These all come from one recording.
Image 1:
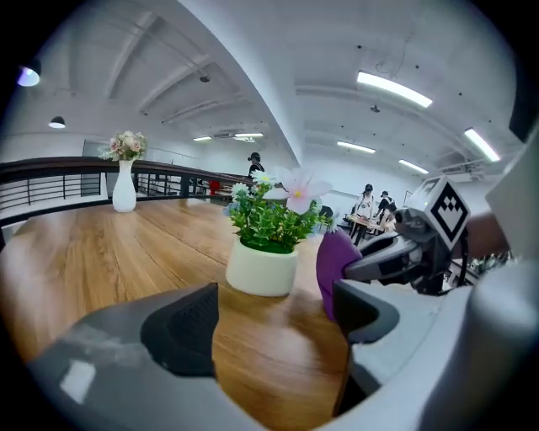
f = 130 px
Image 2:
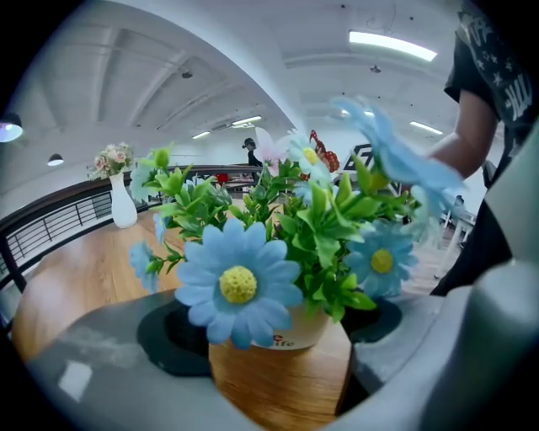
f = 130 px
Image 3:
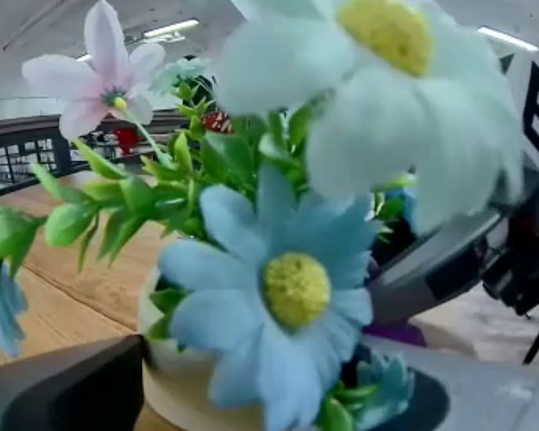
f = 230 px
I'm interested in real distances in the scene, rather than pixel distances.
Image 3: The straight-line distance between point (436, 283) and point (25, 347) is 28.5 centimetres.
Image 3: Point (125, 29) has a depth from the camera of 341.4 centimetres.
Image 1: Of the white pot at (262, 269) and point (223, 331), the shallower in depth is point (223, 331).
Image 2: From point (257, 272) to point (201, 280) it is 3.5 centimetres.
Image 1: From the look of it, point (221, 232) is 39.9 centimetres from the camera.
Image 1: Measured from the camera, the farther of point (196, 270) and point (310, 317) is point (196, 270).
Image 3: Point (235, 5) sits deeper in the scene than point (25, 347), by 174.0 centimetres.
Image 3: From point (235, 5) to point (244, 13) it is 23.7 centimetres.
